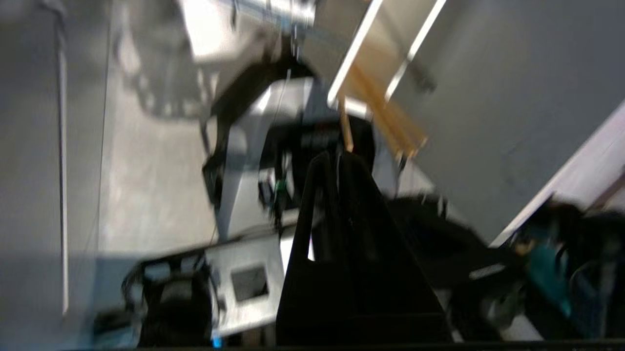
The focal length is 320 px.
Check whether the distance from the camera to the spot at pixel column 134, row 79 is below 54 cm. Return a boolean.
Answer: False
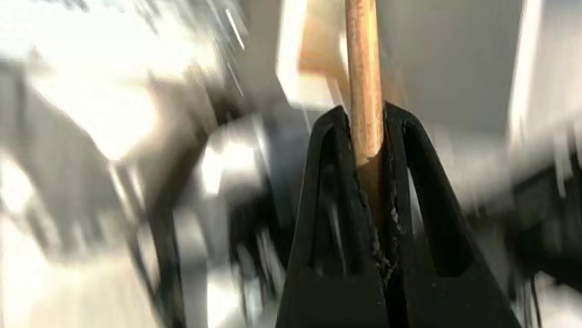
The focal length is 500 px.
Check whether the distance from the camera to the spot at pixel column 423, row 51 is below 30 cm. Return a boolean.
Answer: False
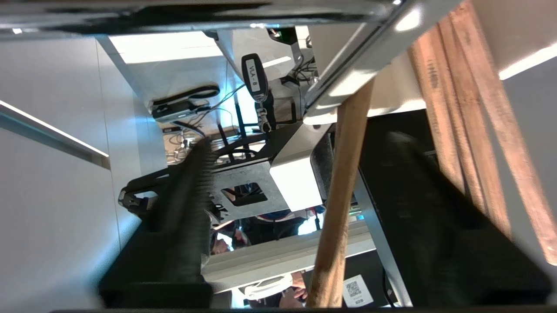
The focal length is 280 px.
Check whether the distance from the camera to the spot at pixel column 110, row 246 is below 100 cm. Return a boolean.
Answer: True
